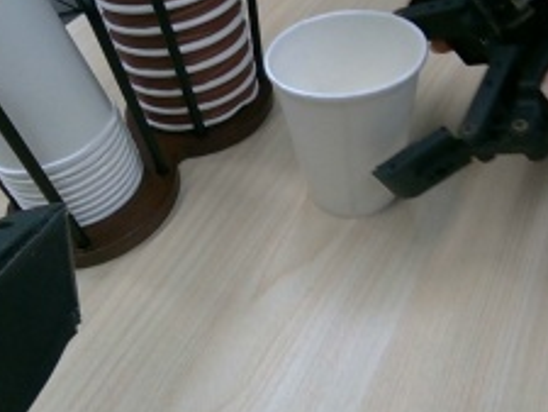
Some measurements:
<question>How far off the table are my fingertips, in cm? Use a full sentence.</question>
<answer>To bring its tips level with the table, the hand must descend 13.9 cm.</answer>
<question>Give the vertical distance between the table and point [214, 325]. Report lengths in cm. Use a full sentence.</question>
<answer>Point [214, 325] is 0.0 cm above the table.</answer>
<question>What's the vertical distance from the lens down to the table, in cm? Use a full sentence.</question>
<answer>The lens's height over the table is 22.4 cm.</answer>
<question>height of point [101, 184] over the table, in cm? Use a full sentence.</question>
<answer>Measured up from the table, point [101, 184] is at 3.5 cm.</answer>
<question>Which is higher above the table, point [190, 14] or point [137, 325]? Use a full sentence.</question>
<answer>The one that's higher is point [190, 14].</answer>
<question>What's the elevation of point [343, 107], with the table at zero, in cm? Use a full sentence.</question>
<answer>Relative to the table, the height of point [343, 107] is 8.3 cm.</answer>
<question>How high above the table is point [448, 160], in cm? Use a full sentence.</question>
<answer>Point [448, 160] is 5.9 cm above the table.</answer>
